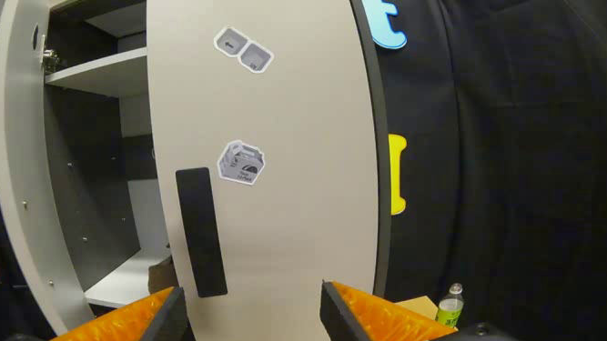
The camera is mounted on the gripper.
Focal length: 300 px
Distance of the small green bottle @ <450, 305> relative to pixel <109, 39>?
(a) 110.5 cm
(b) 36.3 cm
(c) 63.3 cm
(a) 110.5 cm

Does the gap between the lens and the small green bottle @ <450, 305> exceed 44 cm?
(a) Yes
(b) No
(a) Yes

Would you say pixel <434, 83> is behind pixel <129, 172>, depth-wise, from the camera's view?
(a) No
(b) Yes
(b) Yes

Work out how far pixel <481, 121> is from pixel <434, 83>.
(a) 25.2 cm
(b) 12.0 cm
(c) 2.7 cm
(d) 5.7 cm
(a) 25.2 cm

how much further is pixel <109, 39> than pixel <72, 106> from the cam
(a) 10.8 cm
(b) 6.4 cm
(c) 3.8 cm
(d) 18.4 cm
(a) 10.8 cm

